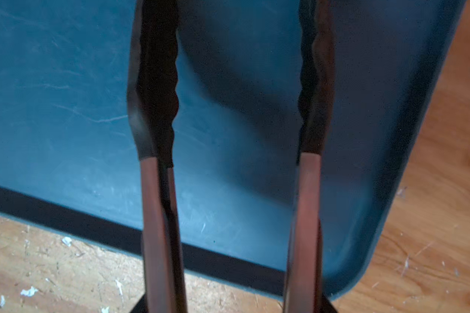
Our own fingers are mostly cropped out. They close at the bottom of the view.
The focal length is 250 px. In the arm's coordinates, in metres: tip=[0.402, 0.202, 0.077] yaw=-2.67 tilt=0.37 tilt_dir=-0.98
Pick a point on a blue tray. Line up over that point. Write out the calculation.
Blue tray: pixel (8, 15)
Where the gripper would land: (239, 233)
Offset right in the image ≈ -0.130 m
Offset up in the image ≈ 0.117 m
Image right, in the arm's axes = (cos(yaw), sin(yaw)) = (cos(-2.67), sin(-2.67)) = (-0.891, -0.454)
Image up, in the arm's axes = (-sin(yaw), cos(yaw)) = (0.454, -0.891)
Move = offset right * image right + offset up * image up = -0.130 * (-0.891, -0.454) + 0.117 * (0.454, -0.891) = (0.169, -0.045) m
Goal = tip + move = (0.402, 0.202) + (0.169, -0.045) = (0.571, 0.157) m
Distance to move = sqrt(0.169^2 + (-0.045)^2) = 0.175 m
Lined up already (within 0.02 m)? 0.175 >= 0.02, so no
